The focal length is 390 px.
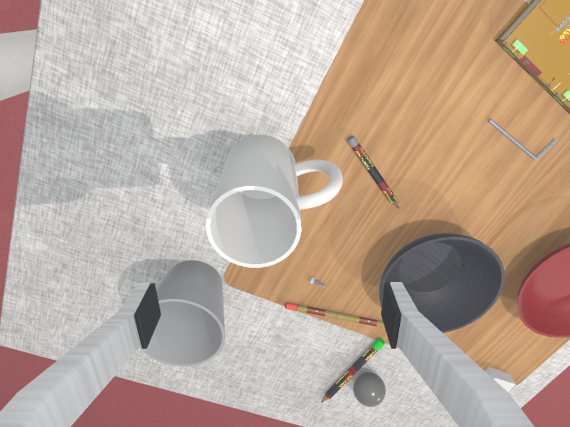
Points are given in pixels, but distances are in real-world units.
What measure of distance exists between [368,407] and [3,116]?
1.257 metres

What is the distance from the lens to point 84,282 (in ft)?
1.424

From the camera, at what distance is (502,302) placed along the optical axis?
1.483 feet

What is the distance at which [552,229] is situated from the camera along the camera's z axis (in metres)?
0.405

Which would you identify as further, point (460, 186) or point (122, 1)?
point (460, 186)

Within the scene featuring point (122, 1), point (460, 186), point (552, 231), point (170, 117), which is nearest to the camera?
point (122, 1)

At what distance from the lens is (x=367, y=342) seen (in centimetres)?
48.2

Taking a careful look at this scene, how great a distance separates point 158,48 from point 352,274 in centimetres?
29.1

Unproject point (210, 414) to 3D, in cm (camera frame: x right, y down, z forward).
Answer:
(-34.7, 94.1, 182.8)

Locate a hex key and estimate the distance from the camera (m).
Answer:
(519, 144), 0.357 m

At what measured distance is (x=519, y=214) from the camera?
396 millimetres

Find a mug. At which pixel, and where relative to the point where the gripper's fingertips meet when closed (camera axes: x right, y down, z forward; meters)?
(259, 213), offset (-0.016, -0.039, 0.173)

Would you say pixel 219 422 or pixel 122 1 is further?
pixel 219 422

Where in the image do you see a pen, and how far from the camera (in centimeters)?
(334, 315), 45.0 centimeters

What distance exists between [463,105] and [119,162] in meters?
0.316

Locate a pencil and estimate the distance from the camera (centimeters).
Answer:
[372,170], 36.4 centimeters

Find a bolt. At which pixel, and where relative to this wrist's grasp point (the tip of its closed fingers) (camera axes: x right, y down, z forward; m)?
(316, 282), offset (0.042, 0.036, 0.247)

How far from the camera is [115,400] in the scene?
177.4cm

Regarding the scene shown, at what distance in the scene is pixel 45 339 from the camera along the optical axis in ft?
1.559

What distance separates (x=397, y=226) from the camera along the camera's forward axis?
402 mm

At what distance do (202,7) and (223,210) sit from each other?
16.0 centimetres

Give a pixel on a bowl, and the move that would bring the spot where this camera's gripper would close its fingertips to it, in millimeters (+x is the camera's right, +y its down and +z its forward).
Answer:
(447,277), offset (185, 31, 247)

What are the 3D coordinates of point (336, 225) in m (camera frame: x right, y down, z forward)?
(0.052, 0.012, 0.401)
